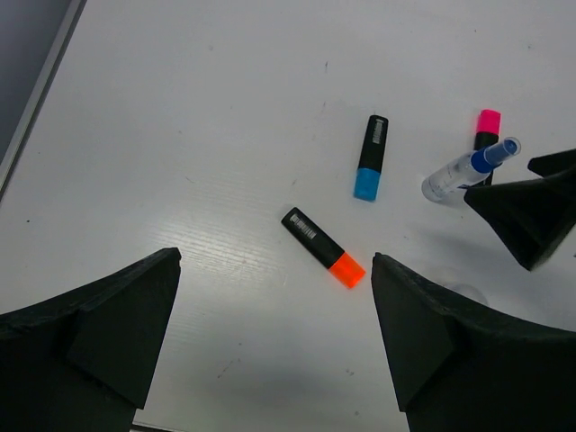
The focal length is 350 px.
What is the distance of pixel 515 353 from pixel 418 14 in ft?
1.74

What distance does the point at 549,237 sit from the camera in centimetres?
23.6

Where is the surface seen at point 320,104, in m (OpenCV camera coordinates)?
(0.039, -0.138, 0.425)

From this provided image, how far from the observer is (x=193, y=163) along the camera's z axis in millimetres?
390

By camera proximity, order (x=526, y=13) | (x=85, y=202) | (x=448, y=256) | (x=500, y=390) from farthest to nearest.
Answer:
(x=526, y=13) → (x=448, y=256) → (x=85, y=202) → (x=500, y=390)

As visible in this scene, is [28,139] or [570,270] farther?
[570,270]

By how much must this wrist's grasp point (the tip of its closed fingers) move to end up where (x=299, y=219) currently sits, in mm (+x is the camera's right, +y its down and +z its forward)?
(18, -17, 230)

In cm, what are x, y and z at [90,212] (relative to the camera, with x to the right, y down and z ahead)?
(-20.6, -0.7, 36.6)

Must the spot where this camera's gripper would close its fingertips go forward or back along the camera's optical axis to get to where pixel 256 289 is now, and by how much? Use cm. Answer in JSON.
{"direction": "forward", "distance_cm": 22.2}

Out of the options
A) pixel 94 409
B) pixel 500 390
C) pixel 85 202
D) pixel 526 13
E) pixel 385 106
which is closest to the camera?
pixel 500 390

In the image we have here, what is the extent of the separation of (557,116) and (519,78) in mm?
71

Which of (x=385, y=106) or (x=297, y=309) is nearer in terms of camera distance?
(x=297, y=309)

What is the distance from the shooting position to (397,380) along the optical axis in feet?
0.37

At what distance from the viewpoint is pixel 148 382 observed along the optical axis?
11.9cm

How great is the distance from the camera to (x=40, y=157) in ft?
1.22

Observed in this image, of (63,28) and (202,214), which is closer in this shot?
(202,214)

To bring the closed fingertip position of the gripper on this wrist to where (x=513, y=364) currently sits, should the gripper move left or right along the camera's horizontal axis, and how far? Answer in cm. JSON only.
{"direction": "right", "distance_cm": 4.2}

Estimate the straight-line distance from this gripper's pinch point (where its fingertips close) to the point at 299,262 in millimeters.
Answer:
236

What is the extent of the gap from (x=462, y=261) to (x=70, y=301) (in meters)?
0.41

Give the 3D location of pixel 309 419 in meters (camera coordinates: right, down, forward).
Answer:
(0.021, 0.201, 0.352)

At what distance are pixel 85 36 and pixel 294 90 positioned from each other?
25.0 centimetres

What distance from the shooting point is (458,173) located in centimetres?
34.8

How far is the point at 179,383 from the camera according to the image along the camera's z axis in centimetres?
34.4

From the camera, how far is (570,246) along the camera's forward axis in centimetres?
43.0

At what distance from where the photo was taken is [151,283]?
12.0cm

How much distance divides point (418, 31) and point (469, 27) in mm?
77

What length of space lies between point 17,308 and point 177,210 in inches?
6.99
